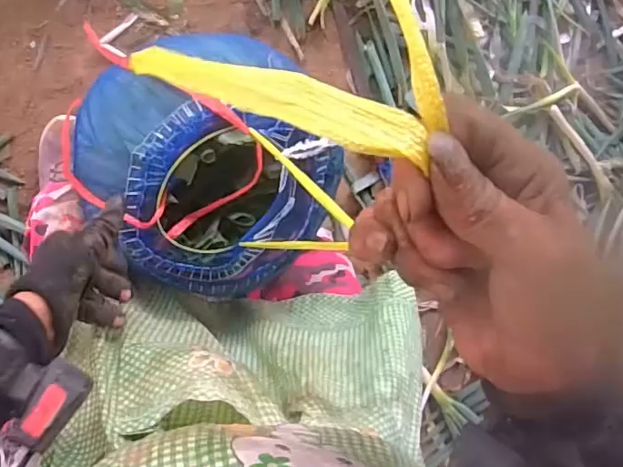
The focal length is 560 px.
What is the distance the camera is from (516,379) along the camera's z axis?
0.688ft

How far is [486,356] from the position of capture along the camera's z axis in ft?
0.698

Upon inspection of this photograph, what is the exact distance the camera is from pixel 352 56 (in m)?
1.190

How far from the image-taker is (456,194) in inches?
7.32

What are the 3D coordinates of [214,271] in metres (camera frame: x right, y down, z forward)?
(-0.095, 0.037, 0.545)

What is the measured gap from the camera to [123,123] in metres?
0.501

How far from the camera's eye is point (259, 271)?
22.85 inches

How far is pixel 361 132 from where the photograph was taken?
0.609 ft

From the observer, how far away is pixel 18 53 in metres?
0.977

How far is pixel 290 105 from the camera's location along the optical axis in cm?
19.7

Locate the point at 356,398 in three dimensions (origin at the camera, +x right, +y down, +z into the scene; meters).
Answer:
(0.045, 0.154, 0.513)
